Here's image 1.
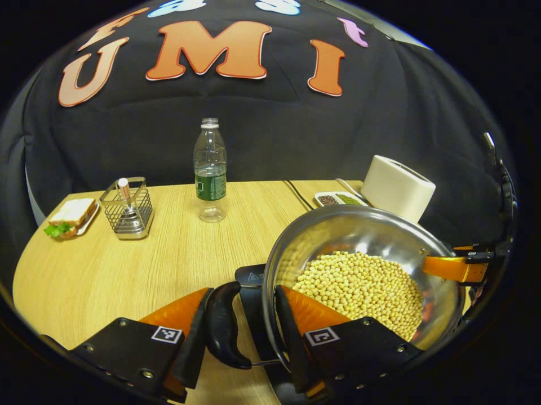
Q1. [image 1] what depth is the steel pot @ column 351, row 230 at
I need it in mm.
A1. 246

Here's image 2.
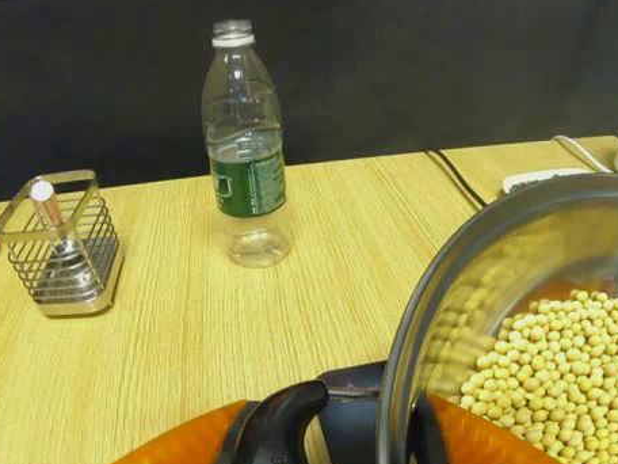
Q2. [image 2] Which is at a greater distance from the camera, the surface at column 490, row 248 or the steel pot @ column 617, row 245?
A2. steel pot @ column 617, row 245

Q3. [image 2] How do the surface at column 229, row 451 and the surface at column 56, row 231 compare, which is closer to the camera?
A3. surface at column 229, row 451

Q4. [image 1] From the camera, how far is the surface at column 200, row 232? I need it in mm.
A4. 358

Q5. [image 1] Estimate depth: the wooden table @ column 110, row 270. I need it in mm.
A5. 206

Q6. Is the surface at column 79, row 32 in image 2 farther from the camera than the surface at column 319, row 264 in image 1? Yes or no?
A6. yes

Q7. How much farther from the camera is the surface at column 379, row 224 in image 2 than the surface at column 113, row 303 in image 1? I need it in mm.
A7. 319

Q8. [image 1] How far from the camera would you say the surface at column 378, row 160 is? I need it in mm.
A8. 530

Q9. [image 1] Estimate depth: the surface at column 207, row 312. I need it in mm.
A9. 94

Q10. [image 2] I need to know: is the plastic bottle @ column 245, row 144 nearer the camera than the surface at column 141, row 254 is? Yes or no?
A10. yes

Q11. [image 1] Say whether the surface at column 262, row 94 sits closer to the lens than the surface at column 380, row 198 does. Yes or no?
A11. yes

